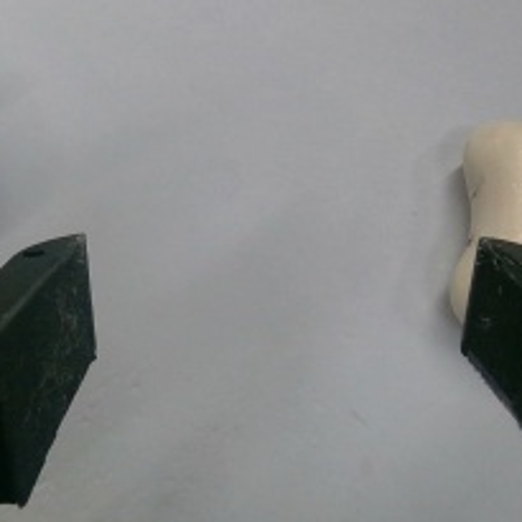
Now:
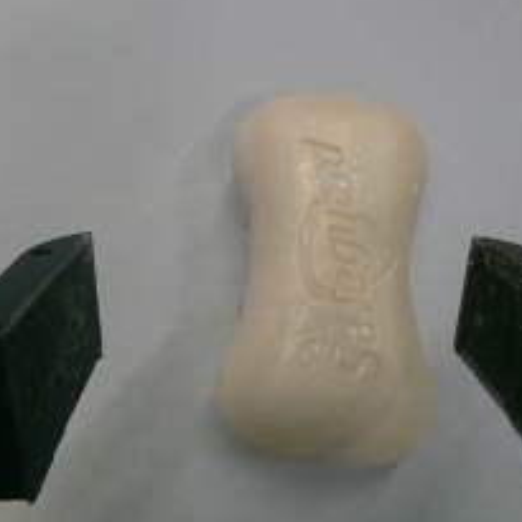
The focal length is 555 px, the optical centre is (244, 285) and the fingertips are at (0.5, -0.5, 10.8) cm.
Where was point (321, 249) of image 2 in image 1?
out of view
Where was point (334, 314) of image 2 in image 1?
out of view
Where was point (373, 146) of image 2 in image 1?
out of view
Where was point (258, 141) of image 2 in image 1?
[491, 140]
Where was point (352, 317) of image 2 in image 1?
out of view
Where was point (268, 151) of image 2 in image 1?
[500, 146]
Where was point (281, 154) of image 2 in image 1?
[510, 148]
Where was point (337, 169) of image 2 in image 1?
out of view
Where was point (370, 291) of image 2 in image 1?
out of view
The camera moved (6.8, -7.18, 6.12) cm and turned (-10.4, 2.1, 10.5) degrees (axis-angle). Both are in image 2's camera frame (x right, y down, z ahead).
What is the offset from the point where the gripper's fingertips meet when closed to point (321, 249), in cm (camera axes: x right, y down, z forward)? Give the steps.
In image 1: out of view, so can't triangulate
Estimated depth ~ 12.5 cm
Right of the camera = (x - centre x) * depth / focal length = (321 - 244) * 12.5 / 555 = 1.7 cm
Down from the camera = (y - centre y) * depth / focal length = (249 - 285) * 12.5 / 555 = -0.8 cm
From the fingertips = (right, down, depth) - fingertips = (1.7, -0.8, 12.5) - (0.5, -0.5, 10.8) = (1.2, -0.3, 1.7) cm
Would closing now pinch that exact spot? no
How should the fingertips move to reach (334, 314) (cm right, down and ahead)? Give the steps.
In image 1: out of view, so can't triangulate
Estimated depth ~ 12.2 cm
Right of the camera = (x - centre x) * depth / focal length = (334 - 244) * 12.2 / 555 = 2.0 cm
Down from the camera = (y - centre y) * depth / focal length = (314 - 285) * 12.2 / 555 = 0.6 cm
From the fingertips = (right, down, depth) - fingertips = (2.0, 0.6, 12.2) - (0.5, -0.5, 10.8) = (1.5, 1.1, 1.4) cm
Would closing now pinch that exact spot? maybe
